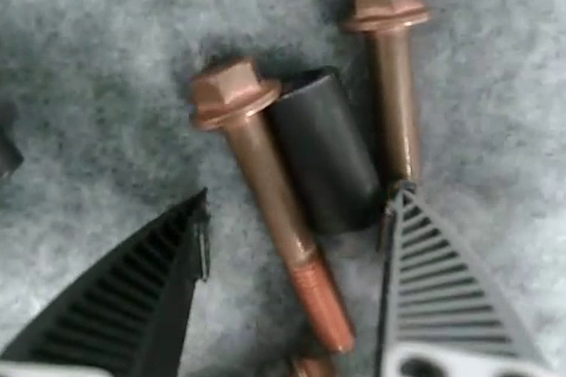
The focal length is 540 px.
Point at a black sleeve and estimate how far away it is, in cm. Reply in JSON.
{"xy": [326, 152], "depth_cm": 11.5}
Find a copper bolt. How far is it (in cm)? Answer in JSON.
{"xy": [266, 185], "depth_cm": 11.8}
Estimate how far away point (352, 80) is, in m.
0.125
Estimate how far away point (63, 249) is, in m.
0.119
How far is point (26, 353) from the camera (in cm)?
8.2
